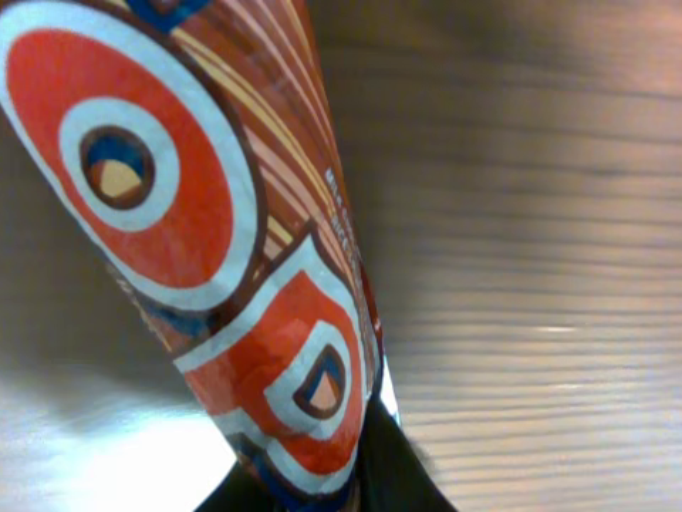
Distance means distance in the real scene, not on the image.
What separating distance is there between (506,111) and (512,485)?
95mm

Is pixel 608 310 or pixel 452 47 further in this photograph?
pixel 608 310

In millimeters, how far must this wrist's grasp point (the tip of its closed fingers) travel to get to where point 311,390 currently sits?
42

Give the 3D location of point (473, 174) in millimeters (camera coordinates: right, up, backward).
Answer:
(24, 15, -86)

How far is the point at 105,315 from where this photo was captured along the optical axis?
7.9cm

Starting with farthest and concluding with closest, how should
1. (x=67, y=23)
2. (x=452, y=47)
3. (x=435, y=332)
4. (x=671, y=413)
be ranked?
(x=671, y=413) → (x=435, y=332) → (x=452, y=47) → (x=67, y=23)

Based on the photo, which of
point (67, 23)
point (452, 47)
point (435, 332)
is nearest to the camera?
point (67, 23)

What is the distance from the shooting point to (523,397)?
0.11 m

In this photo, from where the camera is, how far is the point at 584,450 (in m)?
0.12

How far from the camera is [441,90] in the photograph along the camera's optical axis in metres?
0.08

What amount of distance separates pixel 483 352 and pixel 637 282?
39mm

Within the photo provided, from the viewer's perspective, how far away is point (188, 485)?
0.10m

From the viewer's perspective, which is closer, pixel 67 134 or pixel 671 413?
pixel 67 134

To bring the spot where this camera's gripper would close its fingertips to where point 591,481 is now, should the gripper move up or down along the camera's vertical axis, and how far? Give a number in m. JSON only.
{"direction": "down", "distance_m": 0.029}

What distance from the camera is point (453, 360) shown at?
10.1 cm

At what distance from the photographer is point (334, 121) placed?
0.249 feet

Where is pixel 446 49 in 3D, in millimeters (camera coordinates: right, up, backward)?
(17, 34, -76)

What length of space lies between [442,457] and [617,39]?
3.72 inches

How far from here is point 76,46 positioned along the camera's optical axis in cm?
4.1

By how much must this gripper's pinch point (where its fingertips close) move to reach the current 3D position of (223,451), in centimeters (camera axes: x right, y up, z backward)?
(-2.0, -0.7, 0.0)

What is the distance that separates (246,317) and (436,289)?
0.05 m

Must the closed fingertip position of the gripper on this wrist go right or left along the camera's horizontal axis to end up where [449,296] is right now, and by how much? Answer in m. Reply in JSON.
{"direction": "right", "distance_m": 0.026}

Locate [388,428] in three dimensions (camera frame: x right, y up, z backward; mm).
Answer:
(8, -29, -77)

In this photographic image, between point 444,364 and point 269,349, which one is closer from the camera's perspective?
point 269,349

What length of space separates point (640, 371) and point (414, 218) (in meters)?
0.08

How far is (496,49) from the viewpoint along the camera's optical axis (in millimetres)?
78
